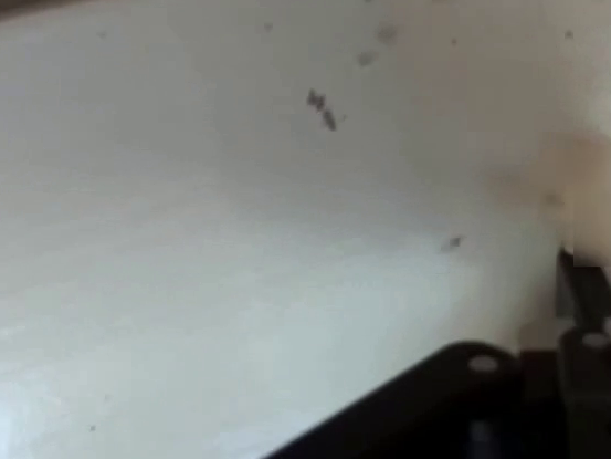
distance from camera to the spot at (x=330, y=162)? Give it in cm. Maybe 15.4 cm.
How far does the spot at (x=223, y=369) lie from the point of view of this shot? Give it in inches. The camera is 6.8 in from the spot at (x=223, y=369).
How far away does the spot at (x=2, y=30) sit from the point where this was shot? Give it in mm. Maybe 141 mm.
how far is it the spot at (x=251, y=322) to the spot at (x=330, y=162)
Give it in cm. 3.8 cm or so.
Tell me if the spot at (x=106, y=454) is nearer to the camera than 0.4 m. yes
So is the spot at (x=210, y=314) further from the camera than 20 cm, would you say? no
